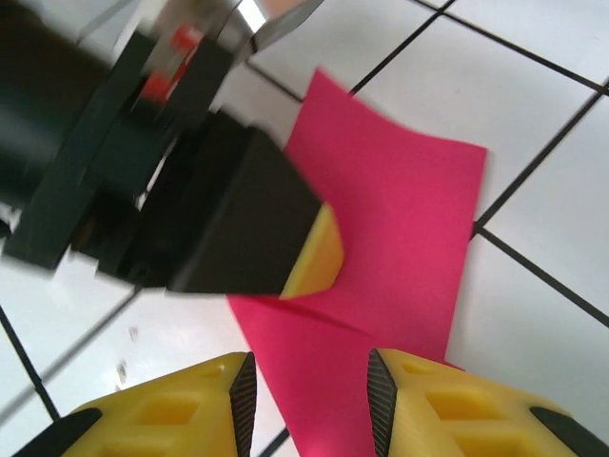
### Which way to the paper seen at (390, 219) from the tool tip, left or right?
right

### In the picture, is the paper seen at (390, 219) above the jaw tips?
Yes.

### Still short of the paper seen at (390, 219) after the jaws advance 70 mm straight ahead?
Yes.

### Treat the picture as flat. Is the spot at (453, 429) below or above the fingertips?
Below.

